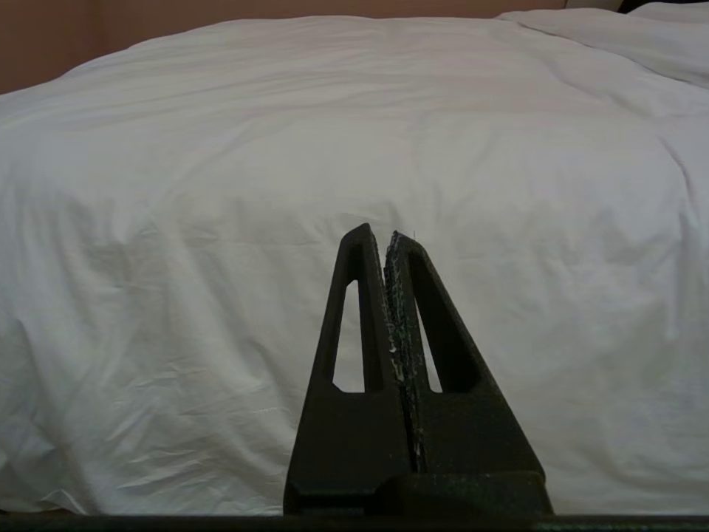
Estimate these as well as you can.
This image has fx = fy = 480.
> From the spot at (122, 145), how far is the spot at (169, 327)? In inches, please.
about 8.8 inches
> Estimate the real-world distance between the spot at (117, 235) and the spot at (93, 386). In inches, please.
about 6.4 inches
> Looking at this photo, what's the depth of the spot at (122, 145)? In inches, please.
about 21.7 inches
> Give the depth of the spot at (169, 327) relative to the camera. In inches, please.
about 19.8 inches
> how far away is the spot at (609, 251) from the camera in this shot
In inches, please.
about 19.8 inches
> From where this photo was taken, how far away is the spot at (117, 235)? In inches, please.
about 19.6 inches
